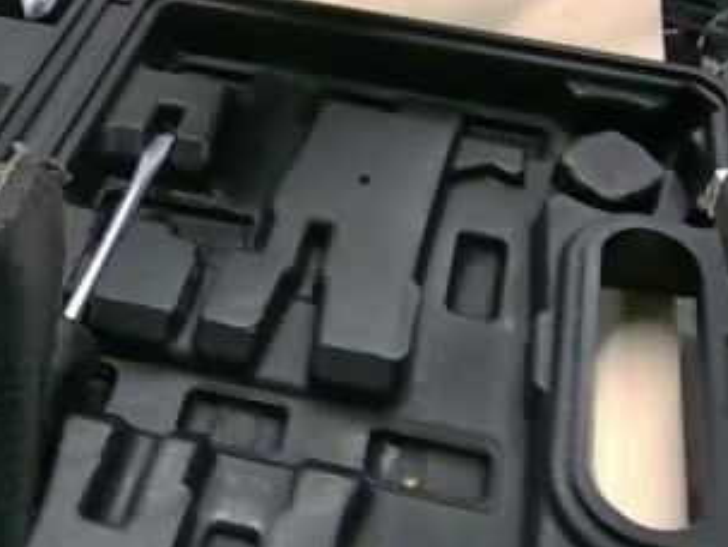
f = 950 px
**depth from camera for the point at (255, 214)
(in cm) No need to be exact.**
26 centimeters.

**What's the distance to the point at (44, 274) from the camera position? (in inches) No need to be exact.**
3 inches.

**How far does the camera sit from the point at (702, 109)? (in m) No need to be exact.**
0.28 meters.

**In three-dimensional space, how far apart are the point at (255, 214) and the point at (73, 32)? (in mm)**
81 millimeters.

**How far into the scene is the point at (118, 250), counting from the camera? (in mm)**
234 millimeters.

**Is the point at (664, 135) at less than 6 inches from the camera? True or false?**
False.

